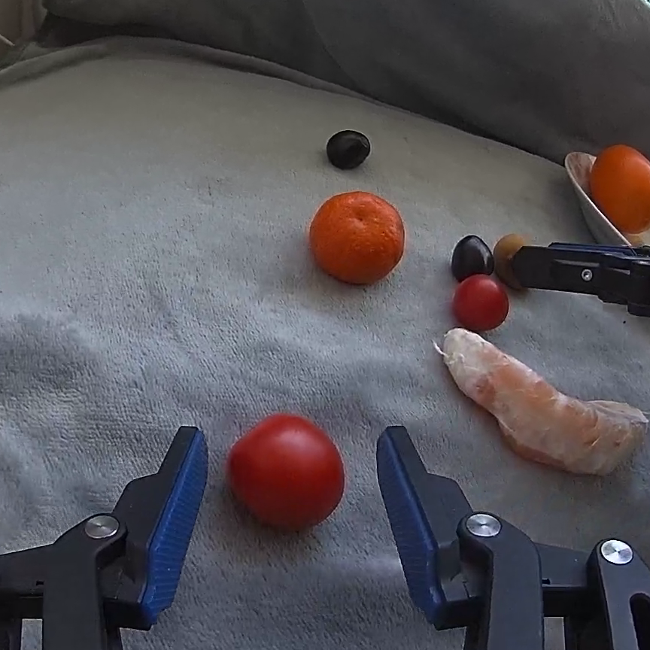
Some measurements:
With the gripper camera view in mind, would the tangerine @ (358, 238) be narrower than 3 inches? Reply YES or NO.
YES
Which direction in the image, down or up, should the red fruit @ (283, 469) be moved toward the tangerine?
Up
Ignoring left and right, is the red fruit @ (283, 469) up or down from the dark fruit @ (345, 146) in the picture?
Down
